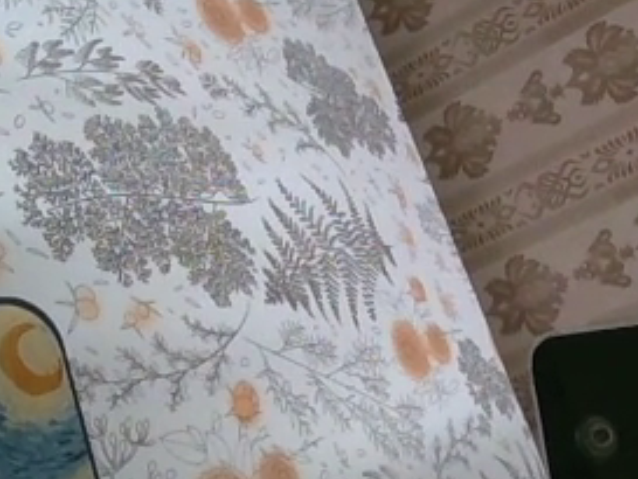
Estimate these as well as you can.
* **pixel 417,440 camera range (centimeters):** 54
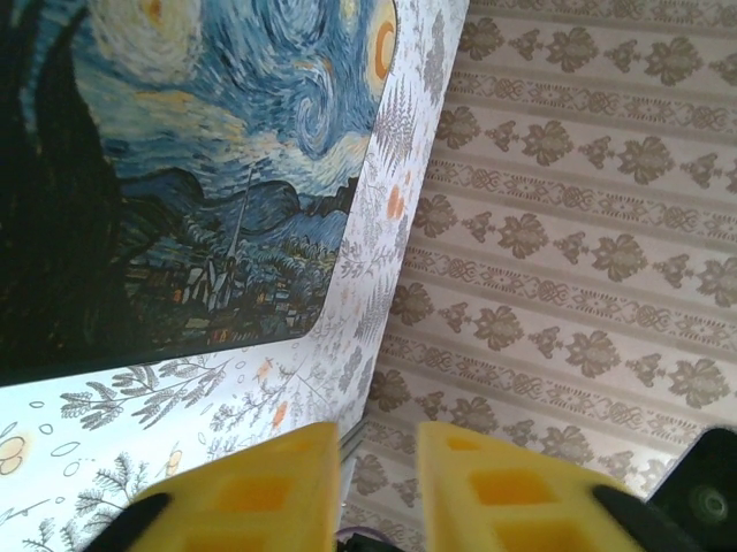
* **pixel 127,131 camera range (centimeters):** 7
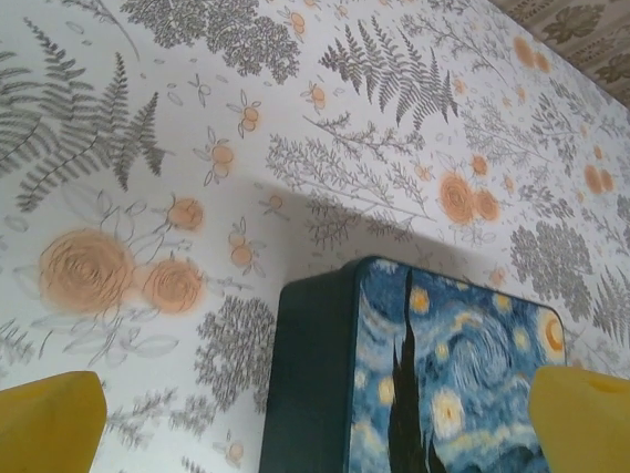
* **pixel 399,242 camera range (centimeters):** 32
